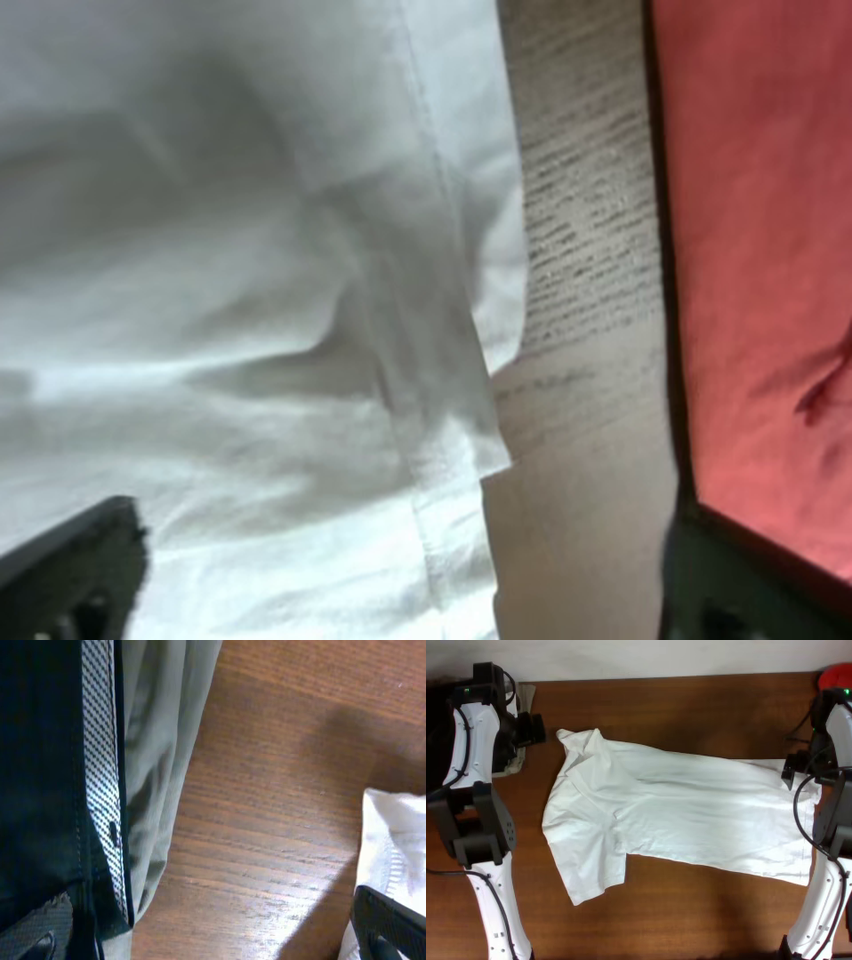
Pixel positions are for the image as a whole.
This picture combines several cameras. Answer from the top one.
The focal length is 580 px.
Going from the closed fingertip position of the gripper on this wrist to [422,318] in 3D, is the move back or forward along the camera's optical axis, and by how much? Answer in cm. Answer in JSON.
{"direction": "forward", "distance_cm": 3.0}

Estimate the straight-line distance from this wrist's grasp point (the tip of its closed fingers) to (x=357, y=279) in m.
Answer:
0.048

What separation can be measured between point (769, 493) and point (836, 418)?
4.3 cm

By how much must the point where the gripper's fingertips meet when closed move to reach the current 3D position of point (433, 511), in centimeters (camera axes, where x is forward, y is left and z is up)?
(7.1, -0.6, -2.0)

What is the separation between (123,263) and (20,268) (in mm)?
17

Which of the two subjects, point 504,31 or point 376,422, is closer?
point 504,31

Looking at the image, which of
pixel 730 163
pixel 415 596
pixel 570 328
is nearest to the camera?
pixel 730 163

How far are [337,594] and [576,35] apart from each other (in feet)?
0.540

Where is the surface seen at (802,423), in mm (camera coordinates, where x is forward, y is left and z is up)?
(170, -109, -30)

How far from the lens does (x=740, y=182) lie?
0.115 m

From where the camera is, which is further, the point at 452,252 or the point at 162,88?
the point at 452,252

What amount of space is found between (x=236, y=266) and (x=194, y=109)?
29mm

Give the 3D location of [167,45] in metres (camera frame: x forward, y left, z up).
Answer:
(0.083, 0.038, 0.040)

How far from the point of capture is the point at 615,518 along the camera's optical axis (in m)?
0.196

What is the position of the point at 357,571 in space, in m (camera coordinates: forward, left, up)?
(0.174, 0.021, -0.076)

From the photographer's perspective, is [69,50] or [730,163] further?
[730,163]

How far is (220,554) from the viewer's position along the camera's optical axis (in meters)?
0.153

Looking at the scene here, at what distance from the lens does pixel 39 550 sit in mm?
70

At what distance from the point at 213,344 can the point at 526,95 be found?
7.6 centimetres

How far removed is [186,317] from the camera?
0.109 m

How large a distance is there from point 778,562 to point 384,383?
8.2cm

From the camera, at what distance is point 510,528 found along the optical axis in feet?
0.600

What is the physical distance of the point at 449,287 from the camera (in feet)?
0.400

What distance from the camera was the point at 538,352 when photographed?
0.140 metres

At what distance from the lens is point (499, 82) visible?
99 millimetres

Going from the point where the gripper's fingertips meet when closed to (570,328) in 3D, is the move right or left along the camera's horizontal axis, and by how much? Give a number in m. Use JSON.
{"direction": "right", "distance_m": 0.038}

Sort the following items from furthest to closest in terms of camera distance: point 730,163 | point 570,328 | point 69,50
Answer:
point 570,328
point 730,163
point 69,50
